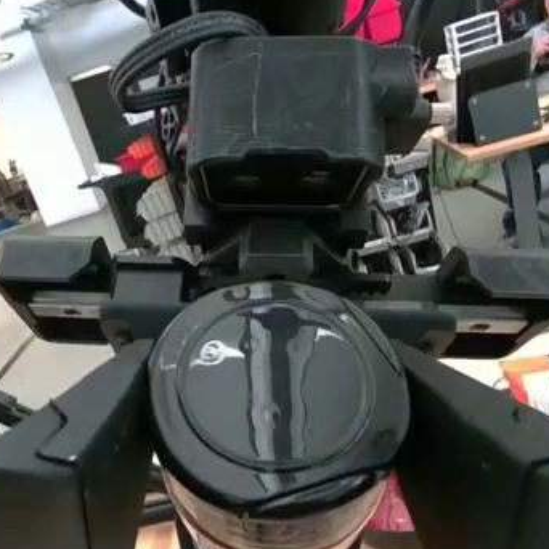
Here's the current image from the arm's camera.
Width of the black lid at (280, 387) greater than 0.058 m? no
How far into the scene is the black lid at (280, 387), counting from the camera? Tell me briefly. From the viewpoint of this photo, the black lid at (280, 387) is 8.4 cm away.
